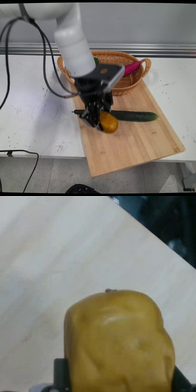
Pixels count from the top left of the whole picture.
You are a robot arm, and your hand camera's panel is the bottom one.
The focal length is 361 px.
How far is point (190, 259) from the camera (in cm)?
61.7
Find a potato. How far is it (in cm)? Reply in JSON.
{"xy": [119, 356], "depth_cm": 15.3}
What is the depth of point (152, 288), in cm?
31.5
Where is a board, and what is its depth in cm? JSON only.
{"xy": [22, 258], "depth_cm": 31.3}
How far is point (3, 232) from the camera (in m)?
0.31
